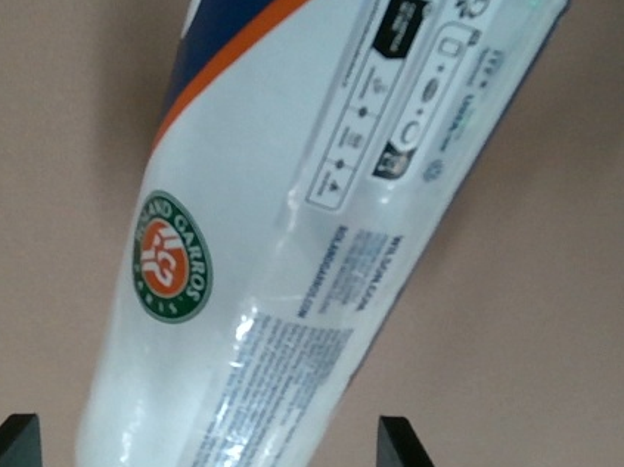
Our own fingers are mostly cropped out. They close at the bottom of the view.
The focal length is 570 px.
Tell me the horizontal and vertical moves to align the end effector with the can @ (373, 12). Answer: Right by 31 millimetres / up by 104 millimetres
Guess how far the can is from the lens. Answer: ~92 millimetres
